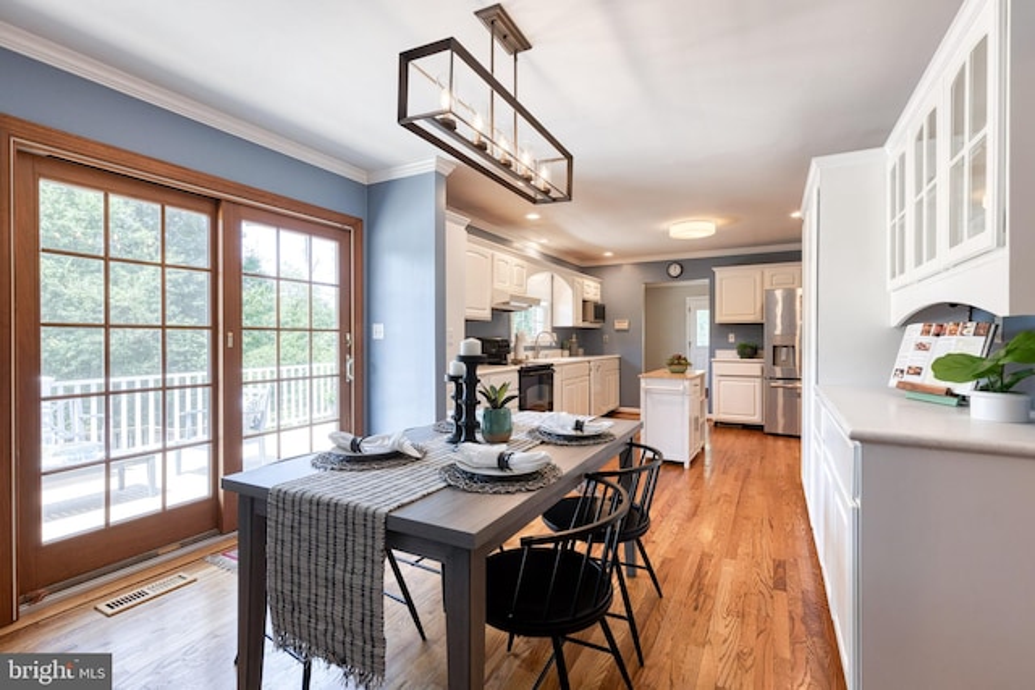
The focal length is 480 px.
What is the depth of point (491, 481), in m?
1.427
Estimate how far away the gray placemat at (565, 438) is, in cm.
194.2
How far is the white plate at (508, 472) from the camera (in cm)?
144.1
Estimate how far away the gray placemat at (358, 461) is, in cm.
161.5
